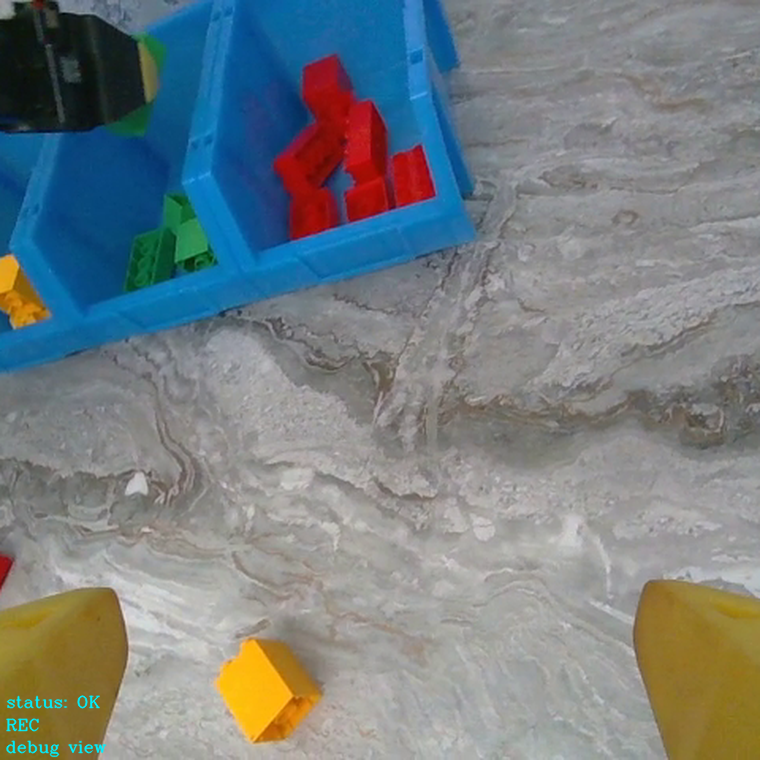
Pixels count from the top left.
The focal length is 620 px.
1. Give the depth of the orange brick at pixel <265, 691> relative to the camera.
310 mm
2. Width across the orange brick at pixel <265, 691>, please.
43 mm
